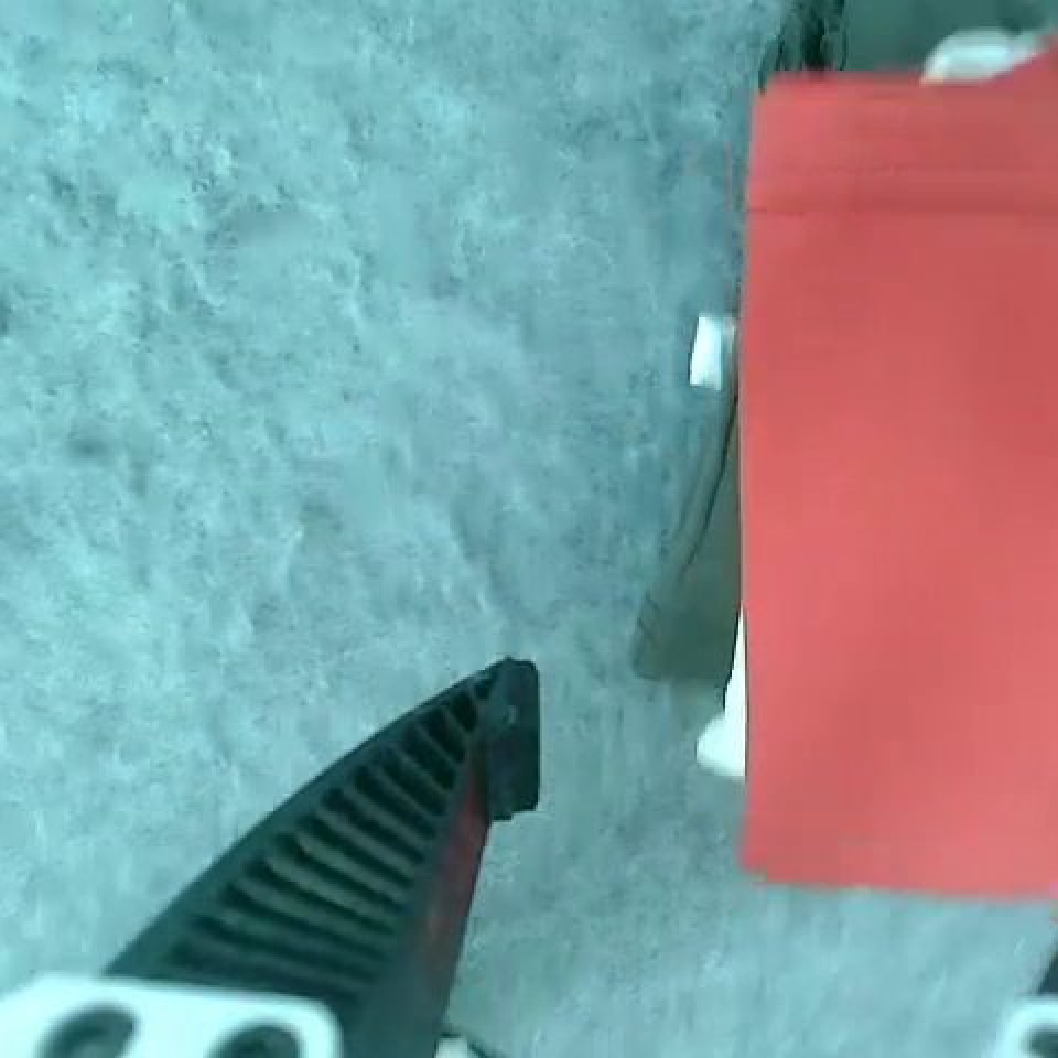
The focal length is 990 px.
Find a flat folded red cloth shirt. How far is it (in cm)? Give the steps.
Location: (966, 441)
Edge pixels: (1017, 62), (1017, 895)
Span in the image = 895 - 62 = 833 px
Actual span: about 15.3 cm
Distance = focal length * actual span / span in the image = 990 * 15.3 / 833 = 18.2 cm
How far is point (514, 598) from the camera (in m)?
0.244
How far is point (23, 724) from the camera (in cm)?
25.0
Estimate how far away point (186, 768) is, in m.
0.254
